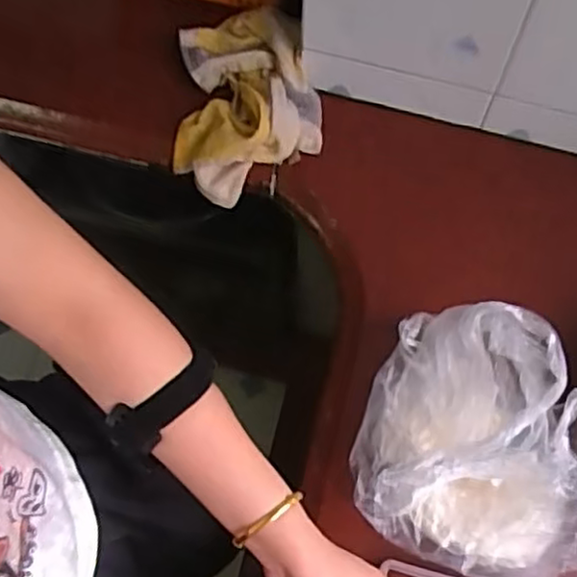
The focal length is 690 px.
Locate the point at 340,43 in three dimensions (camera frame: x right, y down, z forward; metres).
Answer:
(0.055, -0.230, 0.721)

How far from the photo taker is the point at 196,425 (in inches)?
17.09

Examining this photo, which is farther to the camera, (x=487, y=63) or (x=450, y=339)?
(x=487, y=63)

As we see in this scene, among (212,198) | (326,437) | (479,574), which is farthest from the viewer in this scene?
(212,198)

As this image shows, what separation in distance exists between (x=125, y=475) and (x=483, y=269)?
1.356 feet

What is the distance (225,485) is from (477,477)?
24.4cm

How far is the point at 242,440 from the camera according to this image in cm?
44.8

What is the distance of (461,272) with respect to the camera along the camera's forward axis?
0.69 metres

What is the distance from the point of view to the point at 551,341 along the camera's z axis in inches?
21.30

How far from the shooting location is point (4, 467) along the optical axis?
318 mm

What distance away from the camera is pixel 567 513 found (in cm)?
52.7

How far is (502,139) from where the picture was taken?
76.0 cm

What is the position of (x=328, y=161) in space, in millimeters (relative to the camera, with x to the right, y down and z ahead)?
(45, -125, 750)

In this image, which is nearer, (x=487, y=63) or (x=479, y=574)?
(x=479, y=574)

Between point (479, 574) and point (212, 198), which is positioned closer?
point (479, 574)

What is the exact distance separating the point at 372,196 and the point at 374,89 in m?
0.11

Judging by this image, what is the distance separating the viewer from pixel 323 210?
734 mm

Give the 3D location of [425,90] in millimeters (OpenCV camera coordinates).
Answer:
(144, -194, 742)

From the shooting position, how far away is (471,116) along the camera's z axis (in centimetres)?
75.3

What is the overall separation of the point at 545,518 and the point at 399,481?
125 millimetres

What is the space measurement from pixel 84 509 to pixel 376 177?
455 millimetres

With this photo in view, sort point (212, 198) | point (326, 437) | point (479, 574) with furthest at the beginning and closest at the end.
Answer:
point (212, 198) → point (326, 437) → point (479, 574)

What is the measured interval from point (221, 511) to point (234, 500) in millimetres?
16
